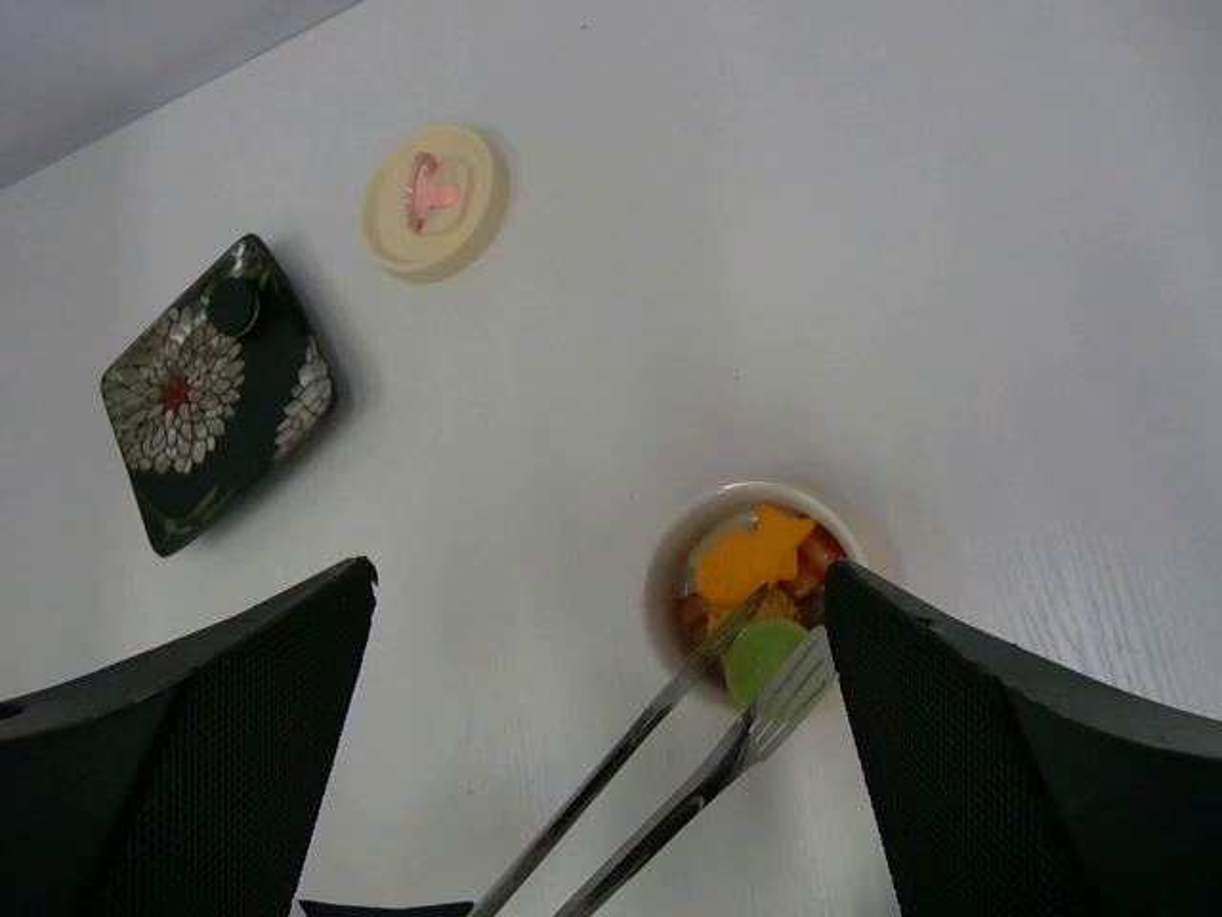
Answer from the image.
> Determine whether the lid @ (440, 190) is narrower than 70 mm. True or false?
false
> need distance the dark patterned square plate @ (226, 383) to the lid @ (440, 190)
226 mm
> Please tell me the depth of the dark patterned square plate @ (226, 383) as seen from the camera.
573 mm
